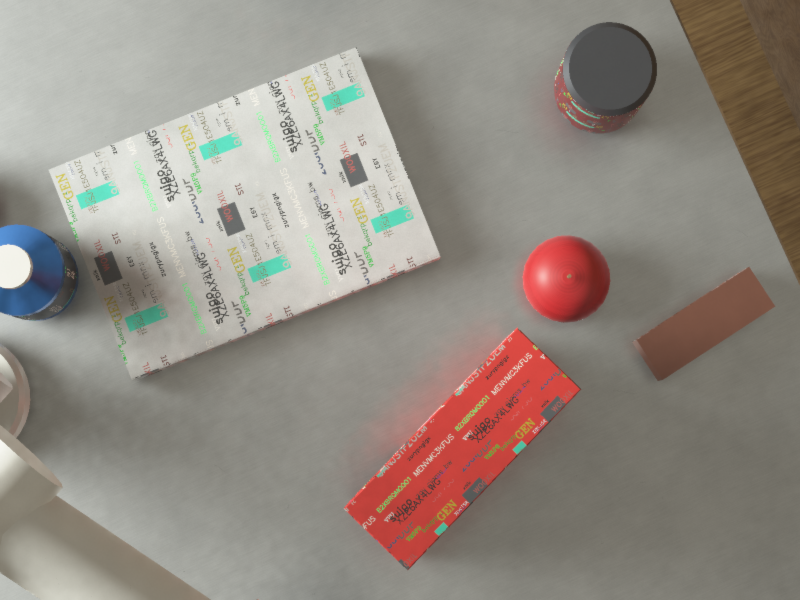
<question>How far back from the lens is the box seen at 462,448? Answer in feet. Return JSON.</question>
<answer>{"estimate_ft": 6}</answer>
<question>does the book seen at 244,214 exceed 4 ft in distance from the camera
Return JSON.</question>
<answer>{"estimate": true}</answer>
<question>Please verify whether the lens is less than 4 ft from the block seen at 703,324. Return JSON.</question>
<answer>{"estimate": false}</answer>
